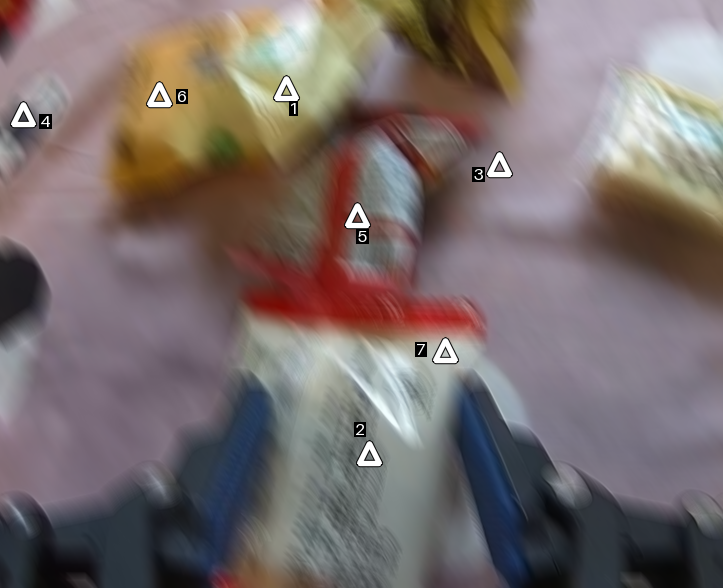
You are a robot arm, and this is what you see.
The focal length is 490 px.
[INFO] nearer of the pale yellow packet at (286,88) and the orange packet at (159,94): The pale yellow packet
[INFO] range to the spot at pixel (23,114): 26.6 centimeters
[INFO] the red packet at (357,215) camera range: 14.5 centimeters
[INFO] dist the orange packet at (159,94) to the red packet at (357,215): 11.3 centimeters
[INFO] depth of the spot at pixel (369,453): 11.8 centimeters
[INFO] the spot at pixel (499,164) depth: 16.3 centimeters
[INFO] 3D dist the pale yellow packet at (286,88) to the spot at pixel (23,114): 26.2 centimeters
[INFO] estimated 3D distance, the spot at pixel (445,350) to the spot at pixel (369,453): 3.2 centimeters
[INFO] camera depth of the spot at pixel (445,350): 12.4 centimeters
